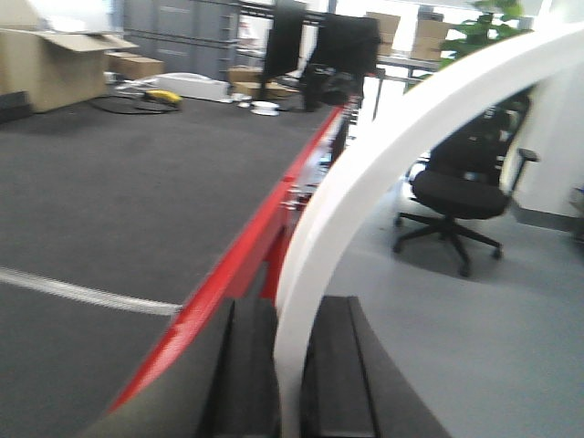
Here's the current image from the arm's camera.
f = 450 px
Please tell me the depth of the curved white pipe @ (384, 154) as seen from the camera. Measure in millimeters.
Roughly 92 mm from the viewpoint.
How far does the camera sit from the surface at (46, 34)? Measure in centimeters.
I'd estimate 129.8 cm.
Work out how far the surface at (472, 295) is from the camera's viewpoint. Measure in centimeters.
Approximately 211.7 cm.
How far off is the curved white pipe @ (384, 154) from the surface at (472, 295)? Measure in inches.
Roughly 88.8 in in a straight line.
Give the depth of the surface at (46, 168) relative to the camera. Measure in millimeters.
The surface at (46, 168) sits about 1040 mm away.
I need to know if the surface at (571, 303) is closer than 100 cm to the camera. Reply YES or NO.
NO
